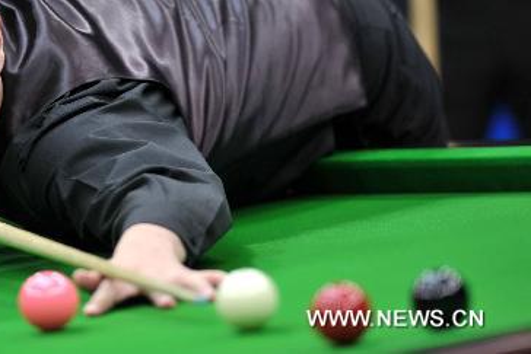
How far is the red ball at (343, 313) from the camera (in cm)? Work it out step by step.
Edges: (340, 281), (340, 344)
Physical size ≈ 4.9 cm
Apparent size = 344 - 281 = 63 px
Focal length ≈ 5850 px
Distance from the camera = focal length × physical size / apparent size = 5850 × 4.9 / 63 = 455.0 cm
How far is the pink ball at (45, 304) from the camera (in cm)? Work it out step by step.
Edges: (17, 300), (80, 300)
Physical size ≈ 5.0 cm
Apparent size = 80 - 17 = 63 px
Distance from the camera = focal length × physical size / apparent size = 5850 × 5.0 / 63 = 464.3 cm
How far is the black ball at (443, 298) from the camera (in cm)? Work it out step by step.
Edges: (439, 267), (439, 329)
Physical size ≈ 4.8 cm
Apparent size = 329 - 267 = 62 px
Distance from the camera = focal length × physical size / apparent size = 5850 × 4.8 / 62 = 452.9 cm
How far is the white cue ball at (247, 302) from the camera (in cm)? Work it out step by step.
Edges: (214, 299), (279, 299)
Physical size ≈ 5.1 cm
Apparent size = 279 - 214 = 65 px
Distance from the camera = focal length × physical size / apparent size = 5850 × 5.1 / 65 = 459.0 cm
